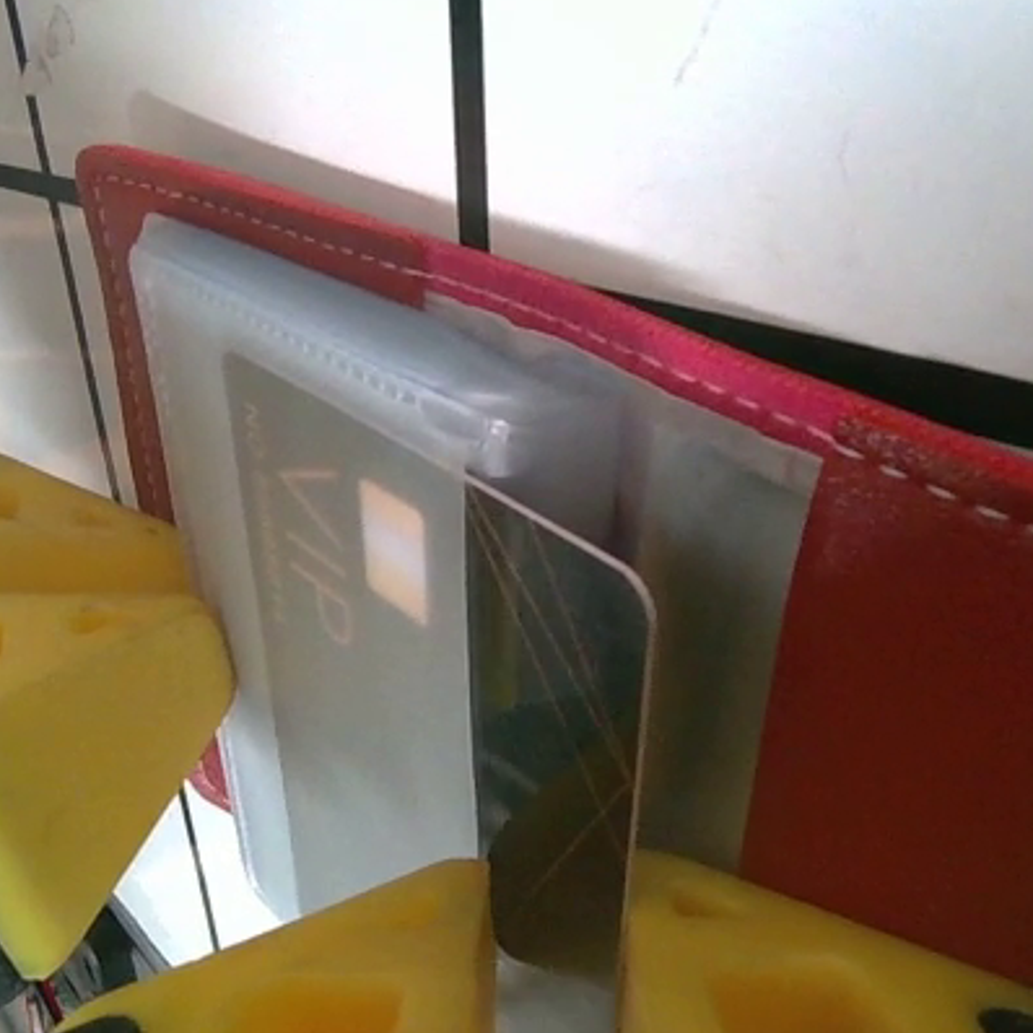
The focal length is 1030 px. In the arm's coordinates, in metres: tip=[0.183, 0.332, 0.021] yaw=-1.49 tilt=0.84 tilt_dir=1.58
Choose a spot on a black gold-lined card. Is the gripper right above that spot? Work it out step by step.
Black gold-lined card: at (572, 753)
Going straight down, the gripper lands at: (553, 908)
Gap right in the picture ≈ 0.007 m
Gap up in the picture ≈ 0.023 m
Picture right, in the arm's axes = (cos(yaw), sin(yaw)) = (cos(-1.49), sin(-1.49)) = (0.081, -0.997)
Picture up, in the arm's axes = (-sin(yaw), cos(yaw)) = (0.997, 0.081)
Move = gap right × picture right + gap up × picture up = 0.007 × (0.081, -0.997) + 0.023 × (0.997, 0.081) = (0.023, -0.005) m
Target = tip + move = (0.183, 0.332) + (0.023, -0.005) = (0.206, 0.327) m
Length of the move = √(0.023² + (-0.005)²) = 0.024 m
Lined up (within 0.02 m)? 0.024 ≥ 0.02, so no
